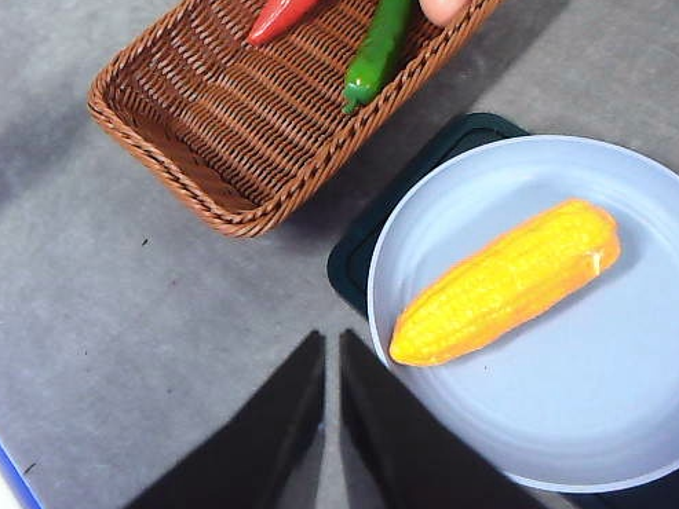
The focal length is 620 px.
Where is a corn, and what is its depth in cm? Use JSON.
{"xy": [540, 262], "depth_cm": 32.0}
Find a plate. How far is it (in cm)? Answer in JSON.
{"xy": [608, 392], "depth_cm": 32.5}
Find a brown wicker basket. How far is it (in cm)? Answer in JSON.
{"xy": [237, 124], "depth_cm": 46.1}
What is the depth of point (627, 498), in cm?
30.6
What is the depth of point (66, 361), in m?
0.414
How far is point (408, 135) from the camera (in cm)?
43.7
